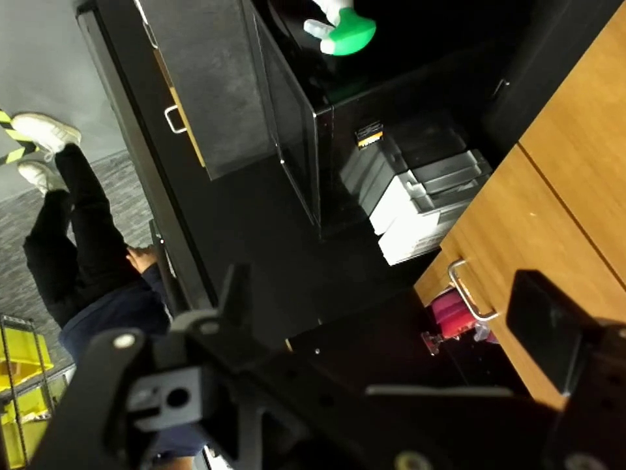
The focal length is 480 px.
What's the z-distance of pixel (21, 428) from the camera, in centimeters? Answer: Maybe 308.3 cm.
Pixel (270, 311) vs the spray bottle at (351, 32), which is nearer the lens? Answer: That's the spray bottle at (351, 32).
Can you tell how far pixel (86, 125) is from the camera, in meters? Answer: It's roughly 2.185 m from the lens.
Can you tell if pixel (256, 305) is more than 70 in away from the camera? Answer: Nope.
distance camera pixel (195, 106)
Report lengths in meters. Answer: Pixel (195, 106) sits about 1.064 m away.
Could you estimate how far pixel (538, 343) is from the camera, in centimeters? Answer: About 14.6 cm.
